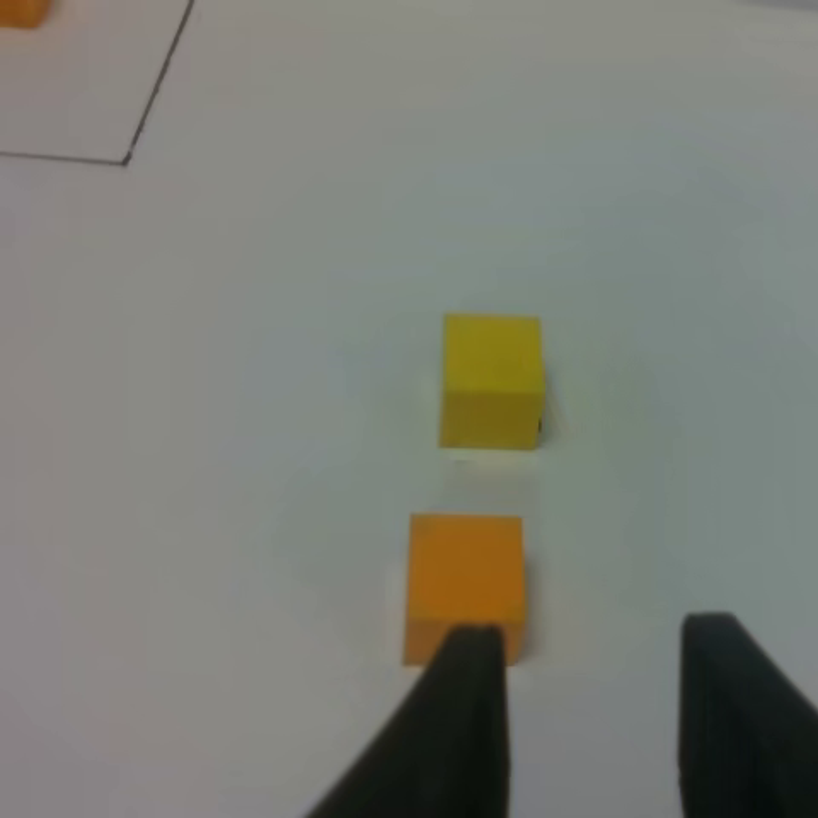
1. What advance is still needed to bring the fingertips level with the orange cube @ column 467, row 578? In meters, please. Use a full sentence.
Moving straight along its axis, the tool tip reaches the level of the orange cube @ column 467, row 578 after 0.206 m.
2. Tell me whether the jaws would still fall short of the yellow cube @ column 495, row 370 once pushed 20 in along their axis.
No
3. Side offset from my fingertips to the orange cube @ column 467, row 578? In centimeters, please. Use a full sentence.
The horizontal offset in the image from the tool tip to the orange cube @ column 467, row 578 is 2.4 cm to the left.
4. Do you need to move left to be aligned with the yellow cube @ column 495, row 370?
Yes
